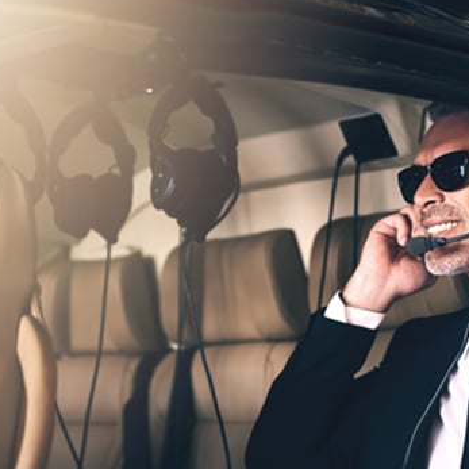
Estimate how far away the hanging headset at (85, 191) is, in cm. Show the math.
Edge pixels: (91, 102), (82, 237)
True size ≈ 27.5 cm
Size in pixels = √((91 − 82)² + (237 − 102)²) = 135 px
Focal length ≈ 950 px
Distance = focal length × true size ÷ size in pixels = 950 × 27.5 ÷ 135 = 193.5 cm
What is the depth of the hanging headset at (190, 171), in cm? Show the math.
Edge pixels: (191, 77), (197, 241)
True size ≈ 27.4 cm
Size in pixels = √((197 − 191)² + (241 − 77)²) = 164 px
Distance = focal length × true size ÷ size in pixels = 950 × 27.4 ÷ 164 = 158.7 cm
